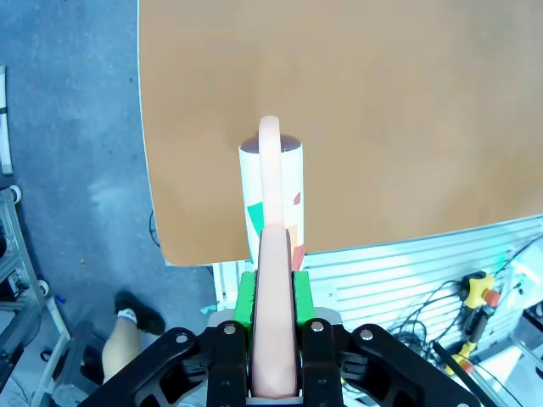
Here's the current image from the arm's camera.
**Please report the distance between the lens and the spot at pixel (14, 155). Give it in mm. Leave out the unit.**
1031

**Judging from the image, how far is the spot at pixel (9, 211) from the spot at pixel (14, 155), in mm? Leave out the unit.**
255

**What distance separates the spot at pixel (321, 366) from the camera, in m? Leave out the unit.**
0.084

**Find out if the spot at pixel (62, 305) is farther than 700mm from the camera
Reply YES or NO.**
YES

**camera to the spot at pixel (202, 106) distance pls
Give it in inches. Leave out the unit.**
14.9

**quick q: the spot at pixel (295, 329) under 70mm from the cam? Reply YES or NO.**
NO

